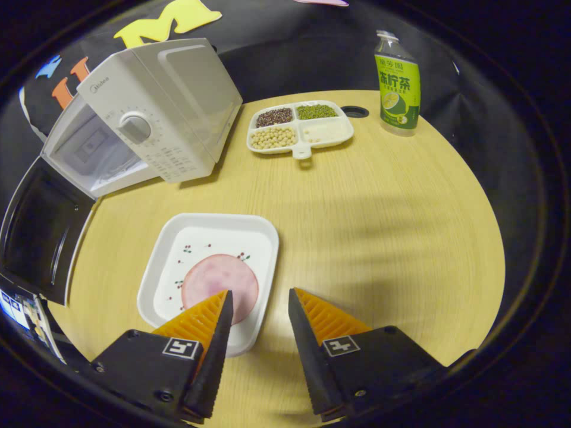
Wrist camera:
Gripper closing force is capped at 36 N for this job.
Depth estimate for the worktop at (376, 196), please. Roughly is fine. -> 19 centimeters.
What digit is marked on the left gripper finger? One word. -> 5
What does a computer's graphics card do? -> Renders images for display
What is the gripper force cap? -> The gripper force is capped at 36 N.
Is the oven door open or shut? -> The oven door is open.
Depth to the white plate at (179, 238), please. Roughly is fine. -> 20 centimeters.
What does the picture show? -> A gripper reaches over a wooden table holding a small white oven, a tray with a pink round slice, a divided dish of beans and grains, and a green-labelled bottle.
